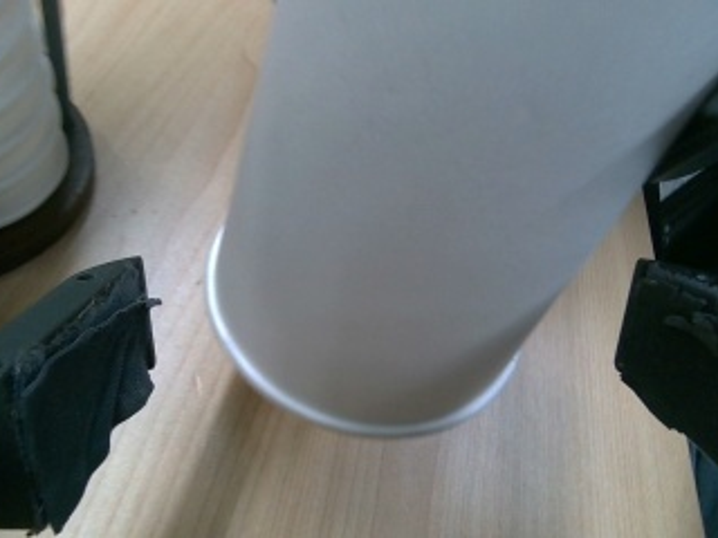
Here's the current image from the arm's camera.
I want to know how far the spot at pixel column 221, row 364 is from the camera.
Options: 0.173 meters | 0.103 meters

0.173 meters

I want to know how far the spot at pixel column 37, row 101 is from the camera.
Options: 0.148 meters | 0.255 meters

0.148 meters

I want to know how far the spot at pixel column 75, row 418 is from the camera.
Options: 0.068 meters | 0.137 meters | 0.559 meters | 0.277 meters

0.068 meters

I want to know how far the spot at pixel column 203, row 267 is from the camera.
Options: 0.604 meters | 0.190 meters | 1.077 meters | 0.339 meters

0.190 meters

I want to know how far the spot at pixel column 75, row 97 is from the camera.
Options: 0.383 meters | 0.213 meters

0.213 meters

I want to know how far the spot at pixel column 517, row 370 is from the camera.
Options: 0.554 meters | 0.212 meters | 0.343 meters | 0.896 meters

0.212 meters

